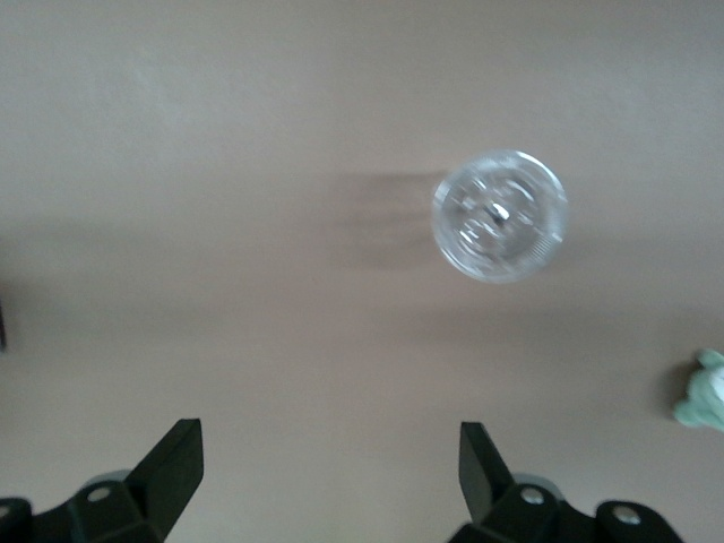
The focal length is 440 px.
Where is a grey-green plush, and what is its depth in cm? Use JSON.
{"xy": [704, 390], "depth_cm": 48.7}
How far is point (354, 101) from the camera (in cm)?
43.9
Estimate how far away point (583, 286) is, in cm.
49.2
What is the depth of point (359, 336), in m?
0.509
